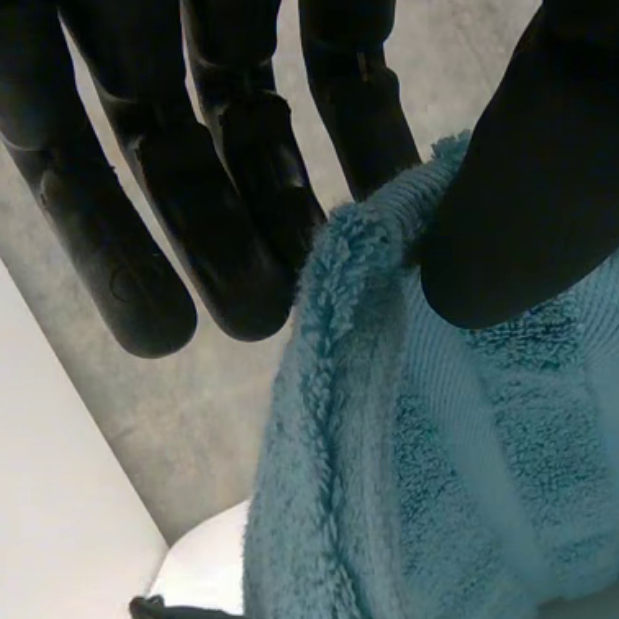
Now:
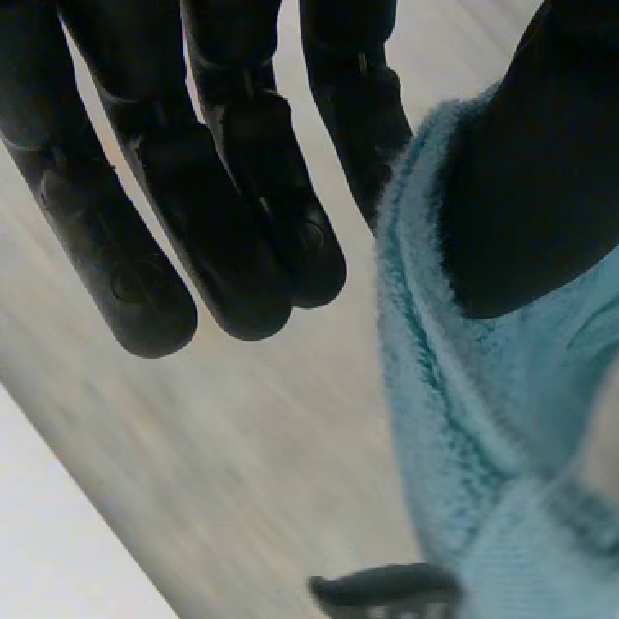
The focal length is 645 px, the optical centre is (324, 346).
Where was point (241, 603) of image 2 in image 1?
[123, 381]
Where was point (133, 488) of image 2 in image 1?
[49, 274]
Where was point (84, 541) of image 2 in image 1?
[1, 305]
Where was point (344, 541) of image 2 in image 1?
[213, 350]
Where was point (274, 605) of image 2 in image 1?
[149, 387]
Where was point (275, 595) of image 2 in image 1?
[151, 380]
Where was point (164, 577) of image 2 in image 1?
[64, 349]
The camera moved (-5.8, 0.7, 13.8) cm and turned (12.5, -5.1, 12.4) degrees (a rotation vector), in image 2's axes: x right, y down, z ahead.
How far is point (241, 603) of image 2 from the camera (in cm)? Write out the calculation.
In image 1: (123, 381)
Lens distortion: small
With the camera's turn undone = (123, 381) rotated by (-12.5, 5.1, -12.4) degrees = (205, 560)
Disparity in y = 560 - 603 = -43 px
Pixels from centre = 560 - 346 = 214 px
Depth = (focal length · move down - pixels from centre · move ahead) / disparity = (645 · 0.7 - 214 · 13.8) / (-43) = (451.5 - 2953.2) / (-43) = -2501.7 / (-43) = 58.2 cm
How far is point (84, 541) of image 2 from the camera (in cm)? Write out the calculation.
In image 1: (1, 305)
Lens distortion: small
With the camera's turn undone = (1, 305) rotated by (-12.5, 5.1, -12.4) degrees = (78, 508)
Disparity in y = 508 - 541 = -33 px
Pixels from centre = 508 - 346 = 162 px
Depth = (focal length · move down - pixels from centre · move ahead) / disparity = (645 · 0.7 - 162 · 13.8) / (-33) = (451.5 - 2235.6) / (-33) = -1784.1 / (-33) = 54.1 cm
